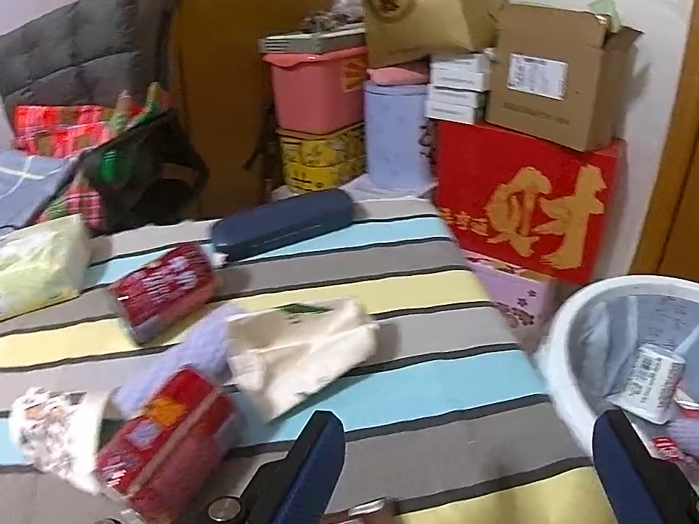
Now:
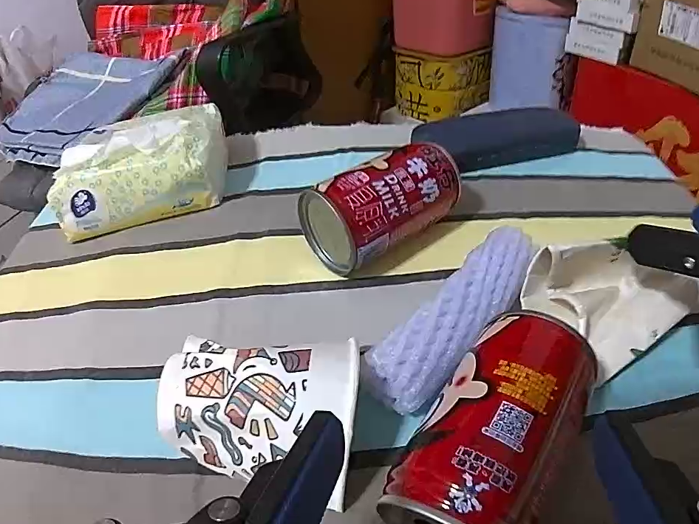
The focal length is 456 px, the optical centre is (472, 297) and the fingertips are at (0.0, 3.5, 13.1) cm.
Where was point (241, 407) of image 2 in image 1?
[47, 426]
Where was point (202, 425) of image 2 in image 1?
[30, 438]
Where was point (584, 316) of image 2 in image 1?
[262, 369]
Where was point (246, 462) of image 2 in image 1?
[52, 462]
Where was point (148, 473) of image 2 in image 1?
[12, 473]
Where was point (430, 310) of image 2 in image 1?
[153, 368]
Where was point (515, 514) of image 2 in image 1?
[137, 486]
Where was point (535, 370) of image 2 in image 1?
[174, 401]
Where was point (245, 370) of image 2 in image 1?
[50, 404]
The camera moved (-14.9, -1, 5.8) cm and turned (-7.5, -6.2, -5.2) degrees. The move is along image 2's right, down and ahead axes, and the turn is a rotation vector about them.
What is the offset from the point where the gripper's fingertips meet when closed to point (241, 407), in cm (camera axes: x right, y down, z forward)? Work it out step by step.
Match in image 1: (47, 426)
Lens distortion: too large to triangulate
Depth by eye: about 14.2 cm
Right of the camera: about -8.1 cm
Down from the camera: about 3.8 cm
Offset = (right, down, depth) - fingertips = (-8.1, 3.8, 14.2) - (0.0, 3.5, 13.1) = (-8.1, 0.3, 1.1) cm
Between the fingers? no
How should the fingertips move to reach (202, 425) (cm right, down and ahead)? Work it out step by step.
Match in image 1: (30, 438)
Lens distortion: too large to triangulate
Depth by eye: about 14.0 cm
Right of the camera: about -9.8 cm
Down from the camera: about 4.6 cm
Offset = (right, down, depth) - fingertips = (-9.8, 4.6, 14.0) - (0.0, 3.5, 13.1) = (-9.8, 1.1, 0.9) cm
Between the fingers? no
